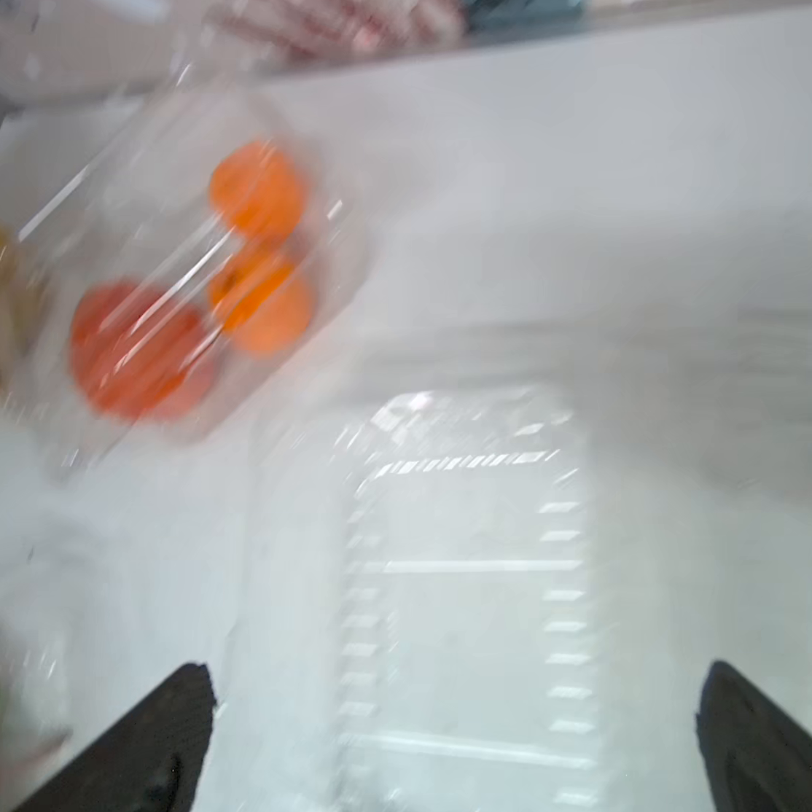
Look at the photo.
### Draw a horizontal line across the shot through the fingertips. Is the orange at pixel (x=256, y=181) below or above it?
Above

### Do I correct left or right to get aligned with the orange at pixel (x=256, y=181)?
Left

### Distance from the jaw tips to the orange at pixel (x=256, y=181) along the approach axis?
Approximately 26.8 cm

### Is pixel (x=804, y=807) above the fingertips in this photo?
No

